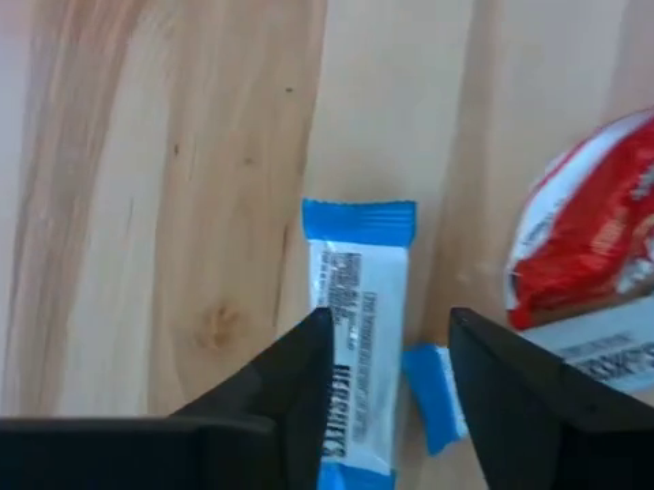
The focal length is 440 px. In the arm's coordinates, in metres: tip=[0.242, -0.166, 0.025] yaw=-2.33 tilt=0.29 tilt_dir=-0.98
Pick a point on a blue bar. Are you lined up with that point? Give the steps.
Blue bar: at (356, 346)
Going straight down, the gripper lands at: (383, 309)
Offset right in the picture: about -0.008 m
Offset up in the picture: about -0.010 m
Picture right, in the arm's axes = (cos(yaw), sin(yaw)) = (cos(-2.33), sin(-2.33)) = (-0.688, -0.725)
Picture up, in the arm's axes = (-sin(yaw), cos(yaw)) = (0.725, -0.688)
Move = offset right * picture right + offset up * picture up = -0.008 * (-0.688, -0.725) + (-0.010) * (0.725, -0.688) = (-0.002, 0.013) m
Goal = tip + move = (0.242, -0.166) + (-0.002, 0.013) = (0.240, -0.153) m
Distance to move = sqrt((-0.002)^2 + 0.013^2) = 0.013 m
Lined up (within 0.02 m)? 0.013 < 0.02, so yes
